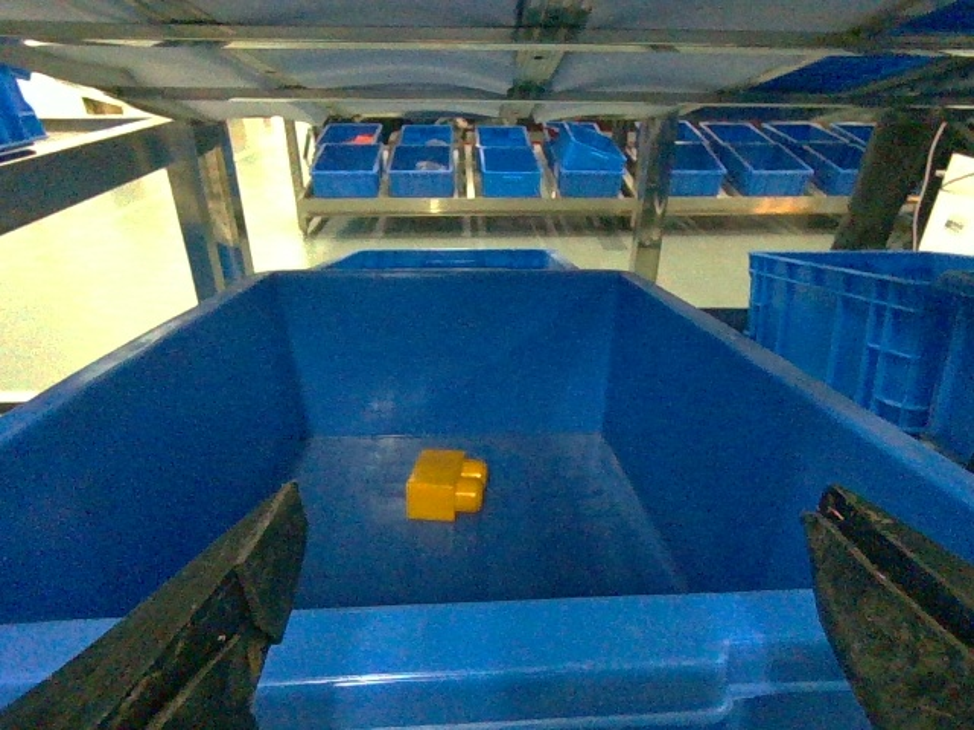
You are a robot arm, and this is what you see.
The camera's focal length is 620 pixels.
Question: Estimate the left/right move needed to align the gripper with the chunky yellow block located at (448, 482). Give it in inches. Positive means right.
Answer: -1.8

